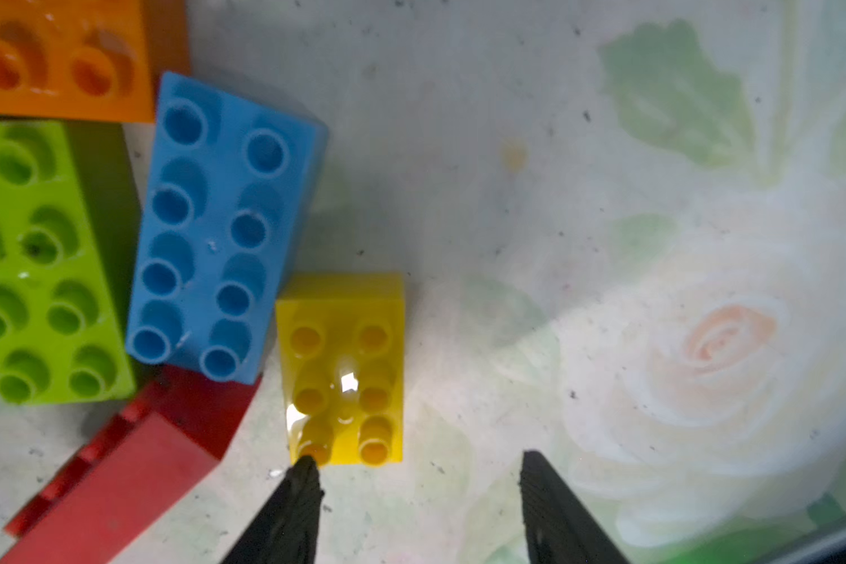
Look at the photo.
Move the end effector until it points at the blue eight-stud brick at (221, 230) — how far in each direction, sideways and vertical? 4.5cm left, then 5.2cm up
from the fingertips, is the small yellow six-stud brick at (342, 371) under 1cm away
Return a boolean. false
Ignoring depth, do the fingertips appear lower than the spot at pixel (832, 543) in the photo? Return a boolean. false
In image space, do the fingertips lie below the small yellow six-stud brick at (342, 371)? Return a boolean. true
